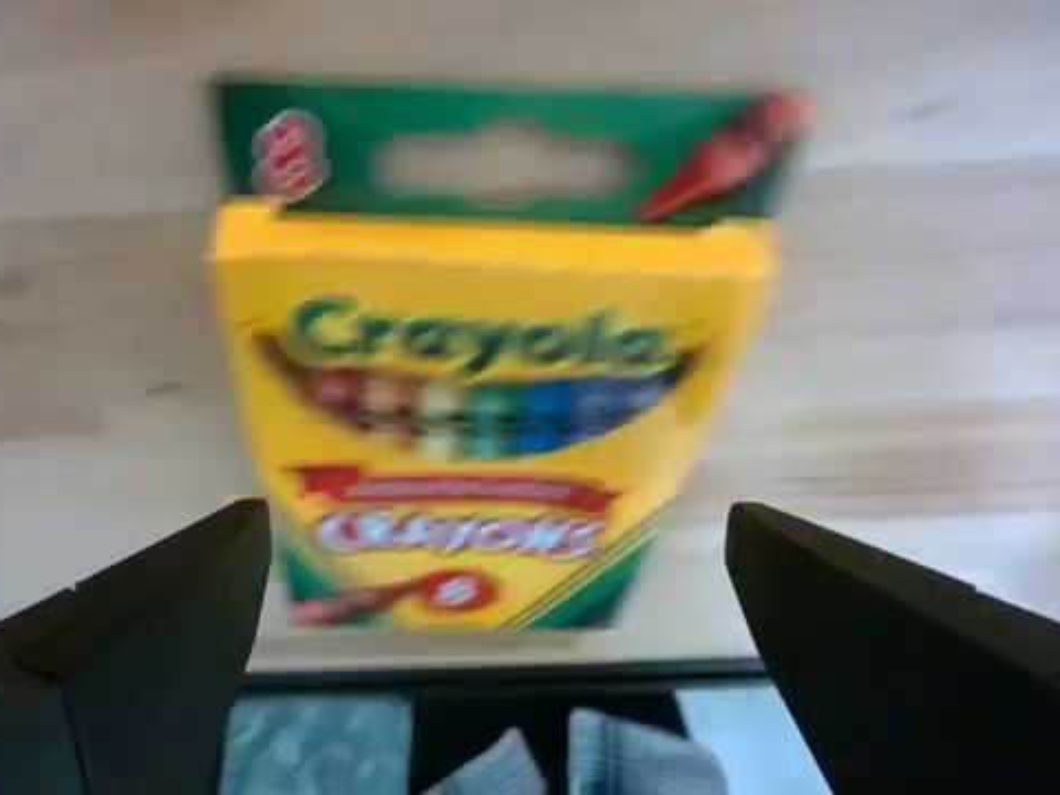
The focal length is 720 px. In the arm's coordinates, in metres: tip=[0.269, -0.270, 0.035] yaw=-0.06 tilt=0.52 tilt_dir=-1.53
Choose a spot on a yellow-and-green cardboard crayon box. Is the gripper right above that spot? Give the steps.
Yellow-and-green cardboard crayon box: at (491, 414)
Going straight down, the gripper lands at: (494, 485)
Gap right in the picture: about -0.001 m
Gap up in the picture: about 0.017 m
Picture right, in the arm's axes = (cos(yaw), sin(yaw)) = (cos(-0.06), sin(-0.06)) = (0.998, -0.060)
Picture up, in the arm's axes = (-sin(yaw), cos(yaw)) = (0.060, 0.998)
Move = gap right * picture right + gap up * picture up = -0.001 * (0.998, -0.060) + 0.017 * (0.060, 0.998) = (0.000, 0.017) m
Target = tip + move = (0.269, -0.270) + (0.000, 0.017) = (0.269, -0.253) m
Distance to move = sqrt(0.000^2 + 0.017^2) = 0.017 m
Lined up (within 0.02 m)? 0.017 < 0.02, so yes
